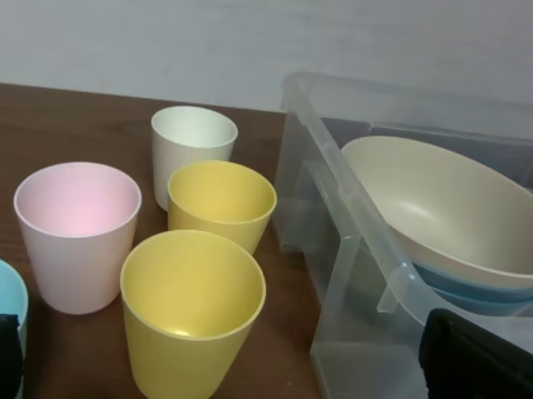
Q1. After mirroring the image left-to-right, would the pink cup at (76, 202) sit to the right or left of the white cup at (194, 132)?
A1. Right

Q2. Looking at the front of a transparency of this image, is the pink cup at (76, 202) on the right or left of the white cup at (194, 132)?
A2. Left

